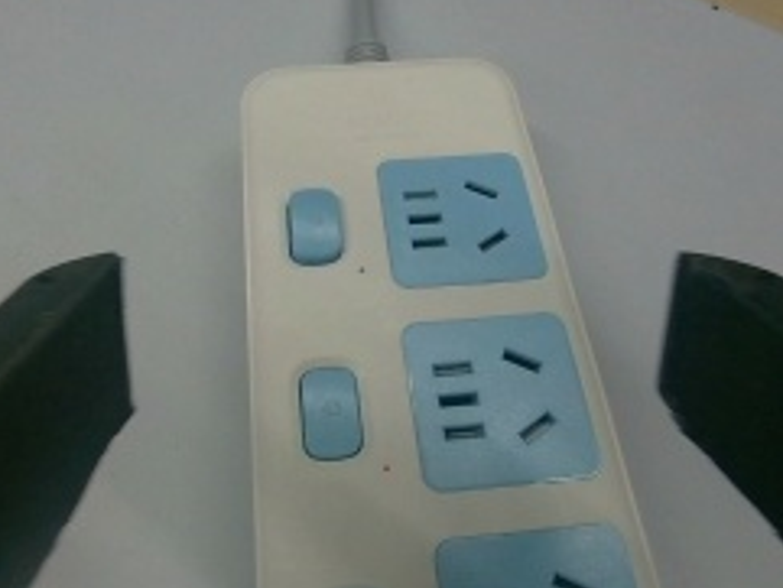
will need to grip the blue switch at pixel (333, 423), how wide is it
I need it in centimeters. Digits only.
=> 1.1
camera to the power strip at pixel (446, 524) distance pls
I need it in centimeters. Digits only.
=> 12.6
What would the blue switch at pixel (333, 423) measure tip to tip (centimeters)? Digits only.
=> 1.7
